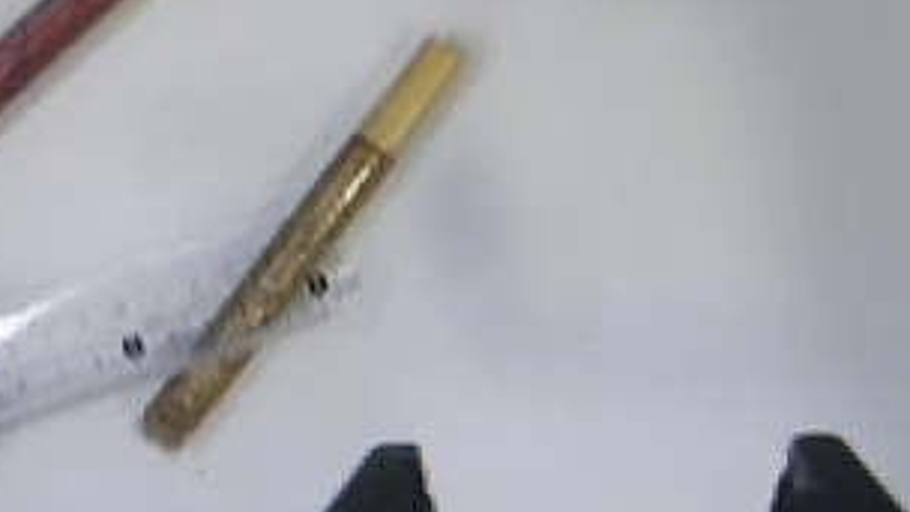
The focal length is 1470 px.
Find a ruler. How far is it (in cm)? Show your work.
Location: (100, 336)
Edges: (27, 309), (62, 407)
Size in the image = √((62 − 27)² + (407 − 309)²) = 104 px
Actual size ≈ 2.8 cm
Distance from the camera = focal length × actual size ÷ size in the image = 1470 × 2.8 ÷ 104 = 39.6 cm
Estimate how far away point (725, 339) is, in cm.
38.2
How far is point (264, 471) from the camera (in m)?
0.39
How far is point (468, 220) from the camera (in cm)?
38.9
